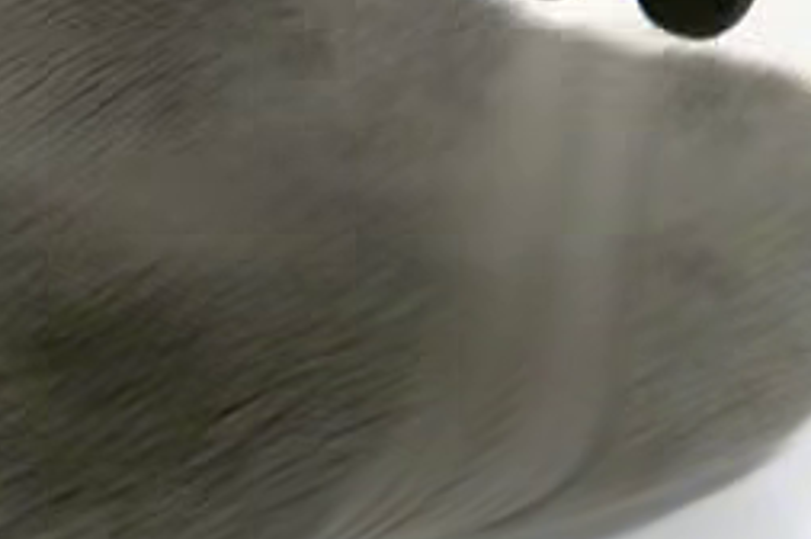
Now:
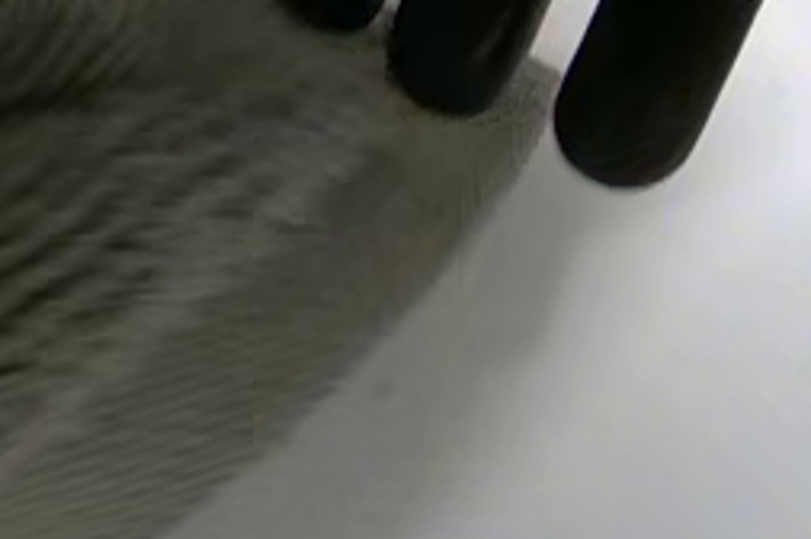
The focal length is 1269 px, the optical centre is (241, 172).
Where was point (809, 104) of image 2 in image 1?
out of view
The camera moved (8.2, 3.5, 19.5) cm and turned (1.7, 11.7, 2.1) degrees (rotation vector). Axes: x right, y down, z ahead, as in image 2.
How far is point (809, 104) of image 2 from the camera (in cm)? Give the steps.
In image 1: out of view, so can't triangulate
Depth ≈ 23.5 cm
